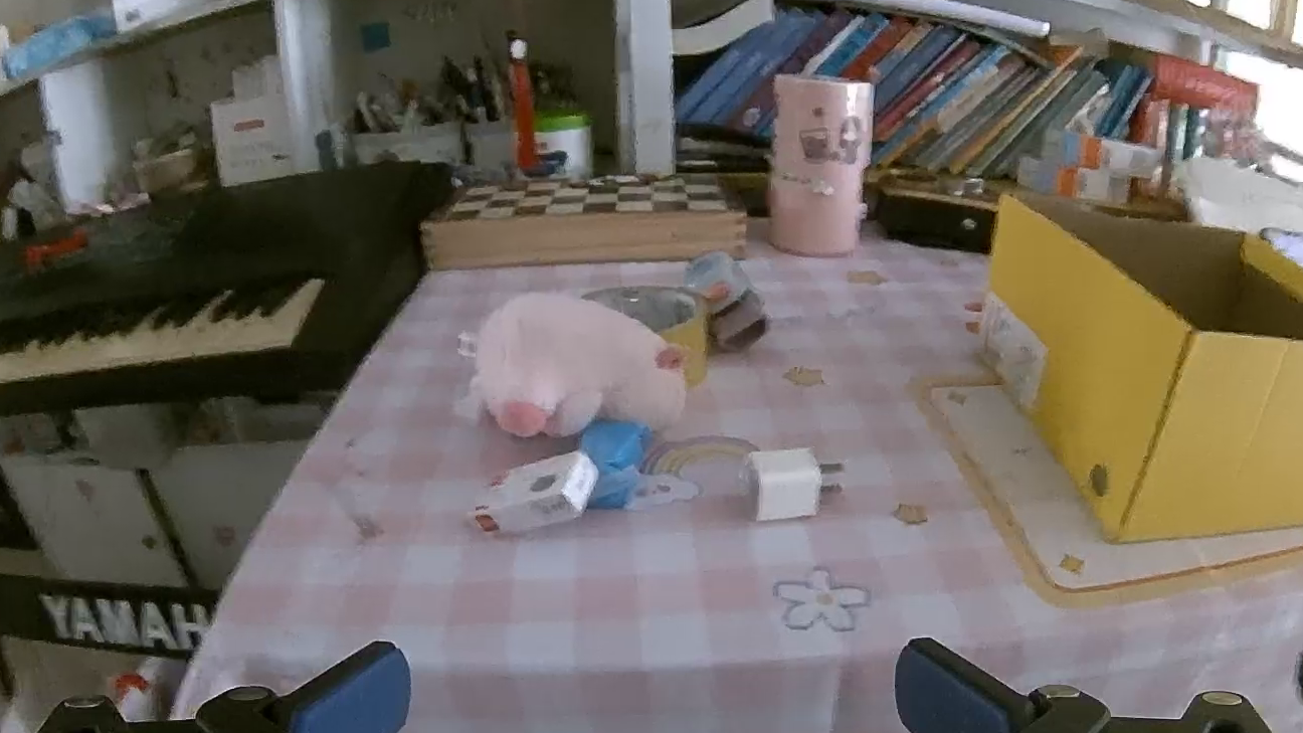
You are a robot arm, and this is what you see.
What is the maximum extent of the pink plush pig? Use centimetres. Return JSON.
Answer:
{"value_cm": 10.6}
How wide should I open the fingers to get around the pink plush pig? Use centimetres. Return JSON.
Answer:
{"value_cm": 6.9}
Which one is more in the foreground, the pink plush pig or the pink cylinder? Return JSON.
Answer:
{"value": "pink plush pig"}
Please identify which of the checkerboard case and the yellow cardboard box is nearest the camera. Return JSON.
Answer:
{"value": "yellow cardboard box"}
